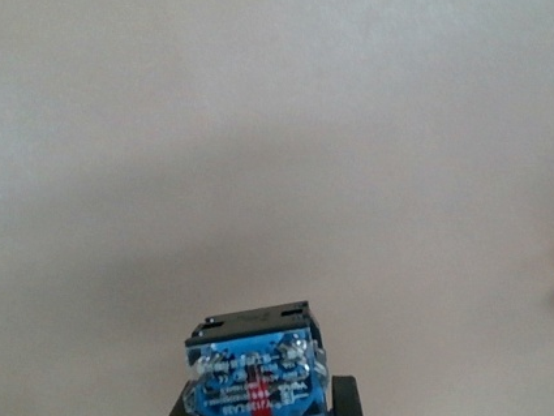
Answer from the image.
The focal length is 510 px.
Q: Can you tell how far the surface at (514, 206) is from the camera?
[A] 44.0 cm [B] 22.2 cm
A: A
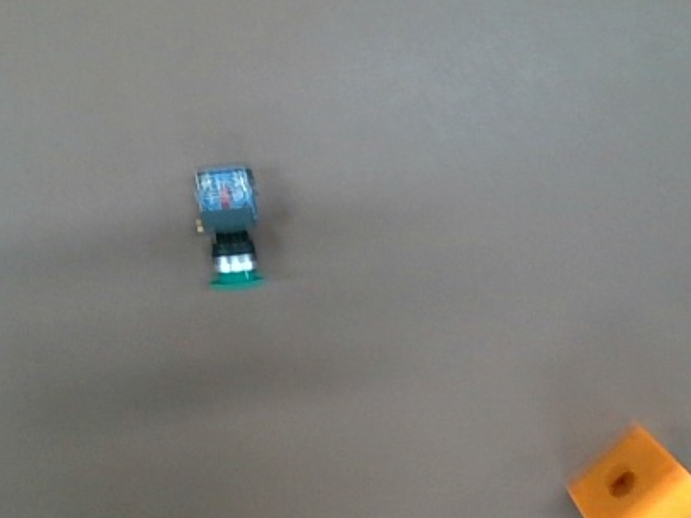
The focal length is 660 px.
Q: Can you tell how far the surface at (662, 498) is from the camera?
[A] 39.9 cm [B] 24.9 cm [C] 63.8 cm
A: A
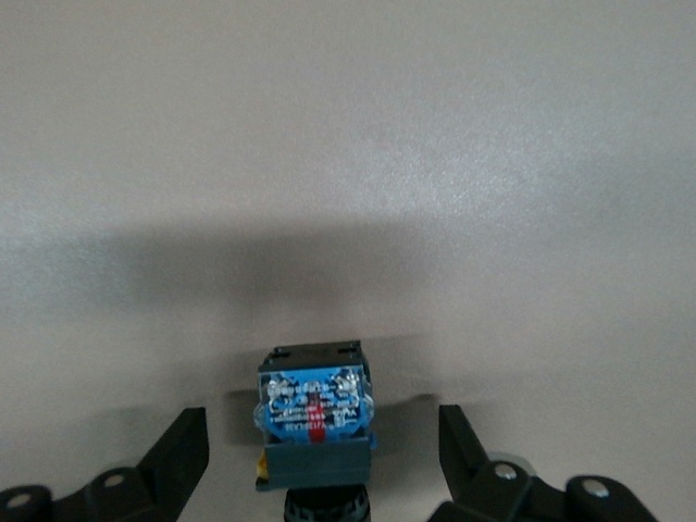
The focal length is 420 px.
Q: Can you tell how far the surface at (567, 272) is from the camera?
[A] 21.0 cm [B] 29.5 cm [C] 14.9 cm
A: C
